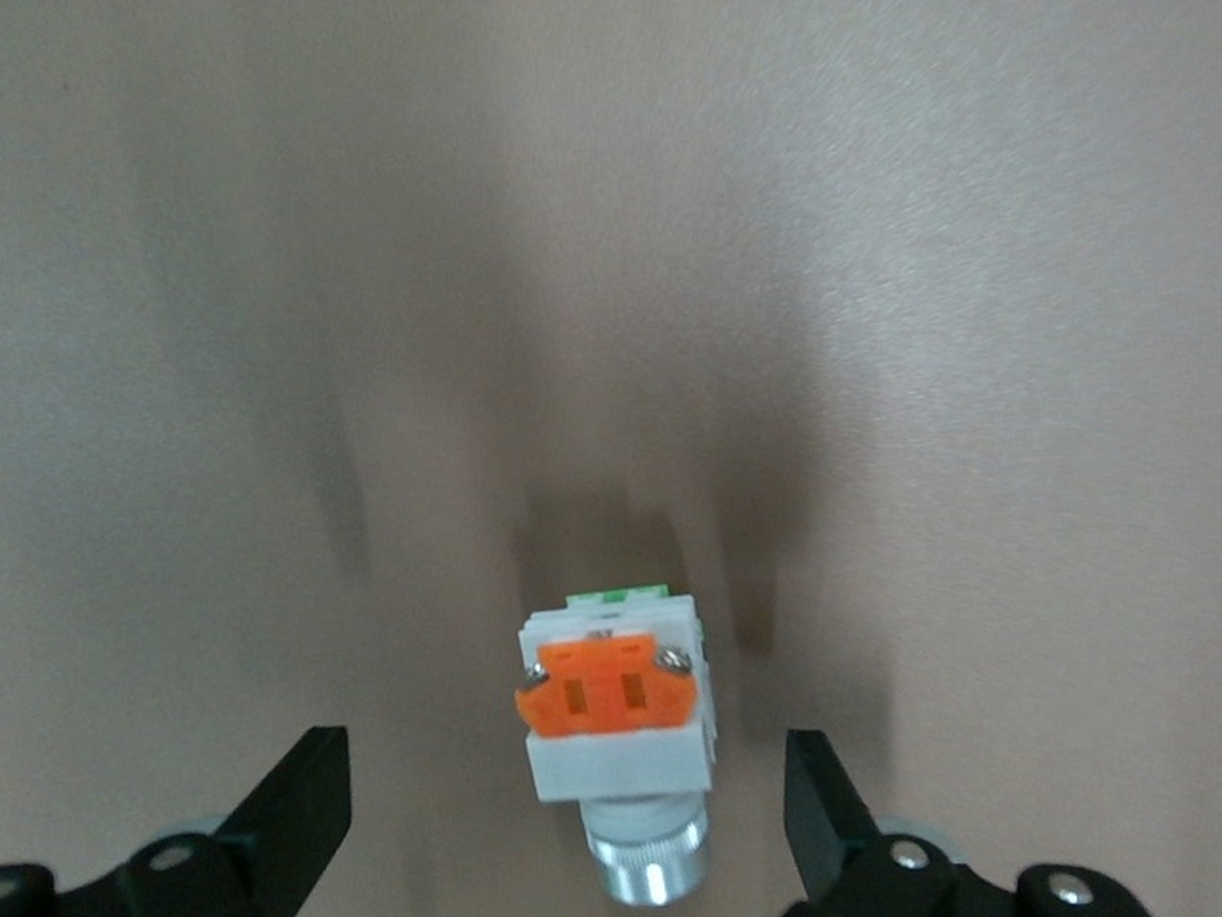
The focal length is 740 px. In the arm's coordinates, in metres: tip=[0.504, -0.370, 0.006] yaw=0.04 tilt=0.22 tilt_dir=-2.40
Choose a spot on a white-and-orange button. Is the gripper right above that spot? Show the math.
White-and-orange button: at (615, 717)
Where the gripper would land: (578, 726)
Error right in the image ≈ 0.015 m
Error up in the image ≈ 0.023 m
Image right, in the arm's axes = (cos(yaw), sin(yaw)) = (cos(0.04), sin(0.04)) = (0.999, 0.040)
Image up, in the arm's axes = (-sin(yaw), cos(yaw)) = (-0.040, 0.999)
Move = error right × image right + error up × image up = 0.015 × (0.999, 0.040) + 0.023 × (-0.040, 0.999) = (0.014, 0.024) m
Goal = tip + move = (0.504, -0.370) + (0.014, 0.024) = (0.518, -0.346) m
Distance to move = √(0.014² + 0.024²) = 0.028 m
Lined up (within 0.02 m)? 0.028 ≥ 0.02, so no
